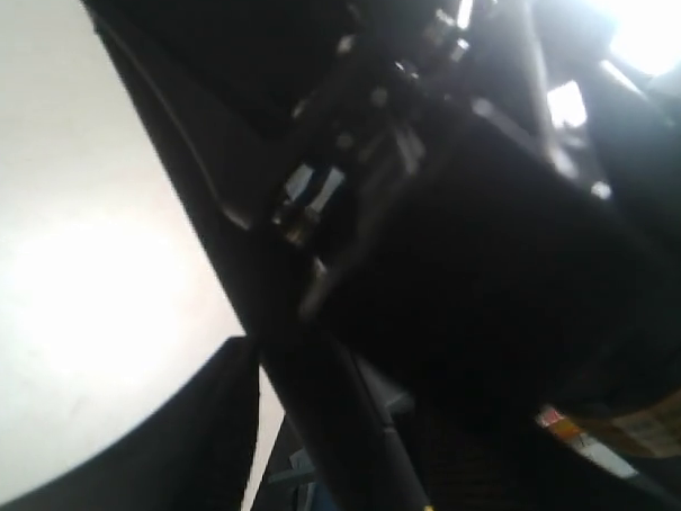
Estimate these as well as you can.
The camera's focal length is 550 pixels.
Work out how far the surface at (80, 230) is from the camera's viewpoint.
About 43.9 centimeters

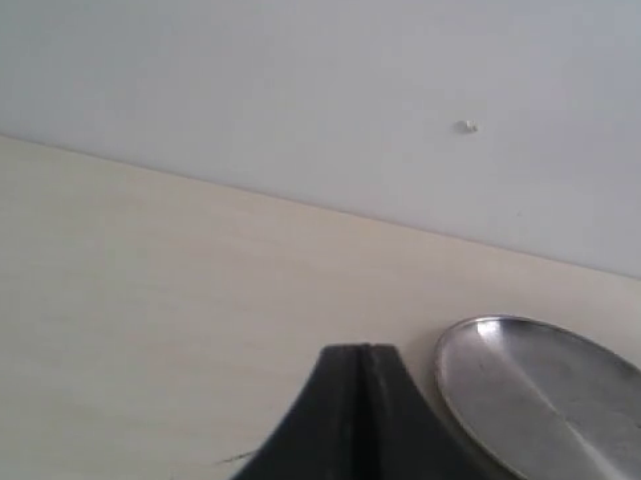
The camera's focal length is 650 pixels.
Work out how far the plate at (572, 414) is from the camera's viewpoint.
About 48.4 centimeters

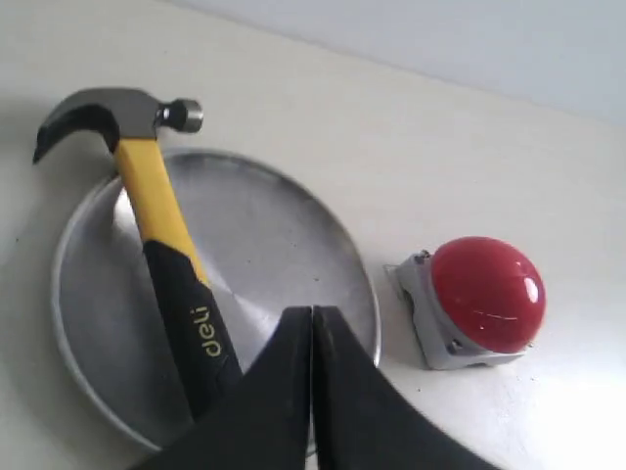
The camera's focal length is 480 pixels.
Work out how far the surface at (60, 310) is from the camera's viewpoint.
About 23.0 centimeters

